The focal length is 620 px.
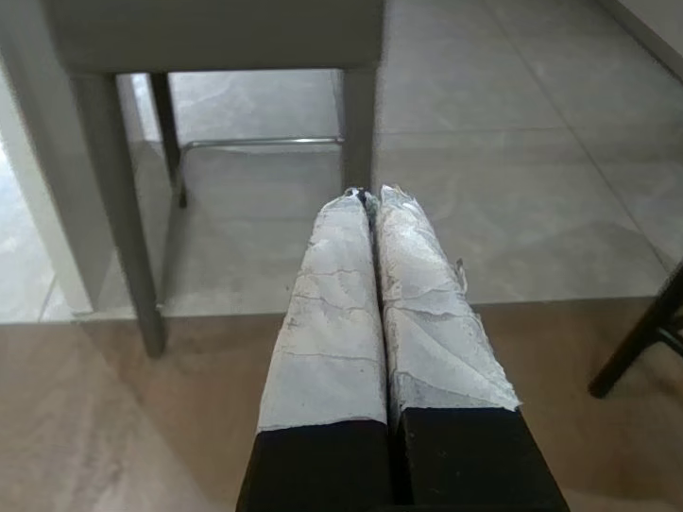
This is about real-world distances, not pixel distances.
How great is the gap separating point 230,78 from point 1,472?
1282 mm

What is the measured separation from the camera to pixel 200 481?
0.914 m

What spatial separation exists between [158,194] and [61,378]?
0.514m

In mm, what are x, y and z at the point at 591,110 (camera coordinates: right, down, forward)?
(691, -401, 1726)

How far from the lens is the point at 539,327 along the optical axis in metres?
1.148

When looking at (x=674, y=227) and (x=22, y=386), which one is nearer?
(x=22, y=386)

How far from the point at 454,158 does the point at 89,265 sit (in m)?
0.906

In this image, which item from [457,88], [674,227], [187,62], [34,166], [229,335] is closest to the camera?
[187,62]

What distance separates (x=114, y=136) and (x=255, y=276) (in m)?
0.503

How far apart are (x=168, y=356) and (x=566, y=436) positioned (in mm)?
674

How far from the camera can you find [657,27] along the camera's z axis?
6.158ft

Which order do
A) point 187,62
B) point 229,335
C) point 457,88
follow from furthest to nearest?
point 457,88
point 229,335
point 187,62

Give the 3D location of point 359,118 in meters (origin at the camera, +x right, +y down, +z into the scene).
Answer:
(0.022, -0.170, 0.766)

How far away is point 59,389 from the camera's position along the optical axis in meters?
1.022

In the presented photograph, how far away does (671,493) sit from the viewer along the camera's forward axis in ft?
3.032

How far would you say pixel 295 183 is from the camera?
1.453 m

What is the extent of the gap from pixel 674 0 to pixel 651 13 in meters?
0.121

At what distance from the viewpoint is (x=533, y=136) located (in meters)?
1.634

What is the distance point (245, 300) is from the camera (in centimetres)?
117.6

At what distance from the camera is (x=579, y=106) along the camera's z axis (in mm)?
1753

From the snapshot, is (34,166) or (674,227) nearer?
(34,166)

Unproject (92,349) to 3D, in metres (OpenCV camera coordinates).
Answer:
(-0.447, 0.167, 1.084)

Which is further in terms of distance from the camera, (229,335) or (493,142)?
(493,142)
